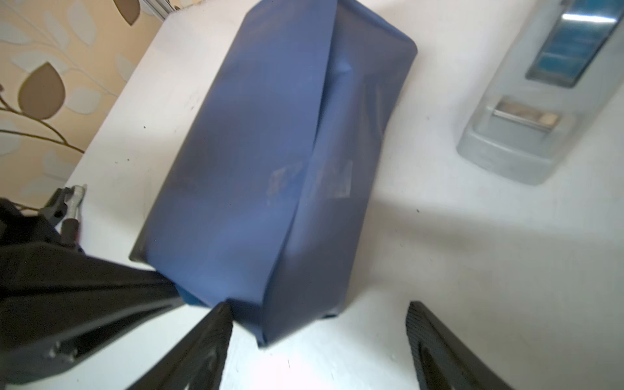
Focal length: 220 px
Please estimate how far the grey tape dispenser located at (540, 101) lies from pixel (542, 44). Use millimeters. 34 millimeters
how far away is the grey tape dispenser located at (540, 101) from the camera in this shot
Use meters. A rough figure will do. 0.11 meters
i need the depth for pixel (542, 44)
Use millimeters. 119 millimeters
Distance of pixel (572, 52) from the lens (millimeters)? 111 millimeters
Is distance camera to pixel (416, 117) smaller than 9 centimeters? no
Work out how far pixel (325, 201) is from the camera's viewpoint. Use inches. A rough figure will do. 4 inches
